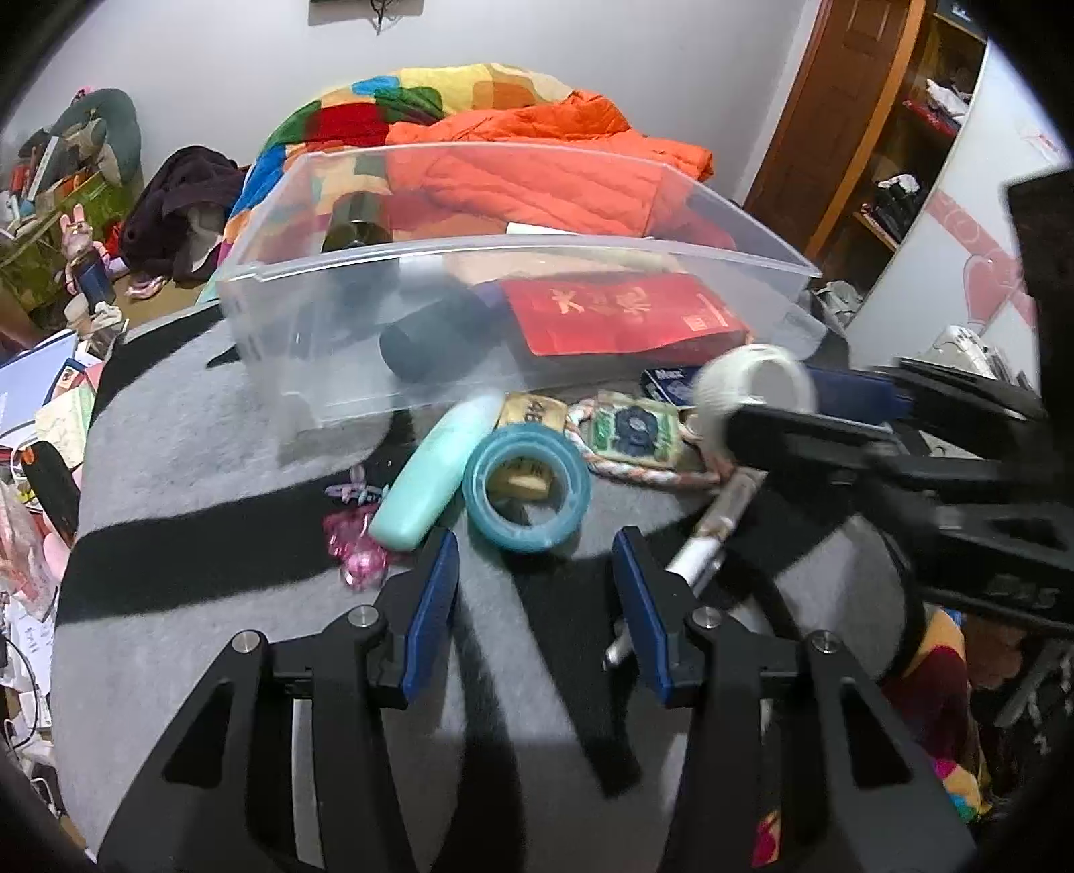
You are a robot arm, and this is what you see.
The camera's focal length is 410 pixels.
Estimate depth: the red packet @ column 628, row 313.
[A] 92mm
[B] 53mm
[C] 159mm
[C] 159mm
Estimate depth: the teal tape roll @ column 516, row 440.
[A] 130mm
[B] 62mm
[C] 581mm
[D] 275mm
[A] 130mm
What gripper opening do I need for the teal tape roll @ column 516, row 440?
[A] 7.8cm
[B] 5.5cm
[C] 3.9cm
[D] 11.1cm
[C] 3.9cm
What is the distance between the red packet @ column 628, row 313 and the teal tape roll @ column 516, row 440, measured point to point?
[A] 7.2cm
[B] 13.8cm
[A] 7.2cm
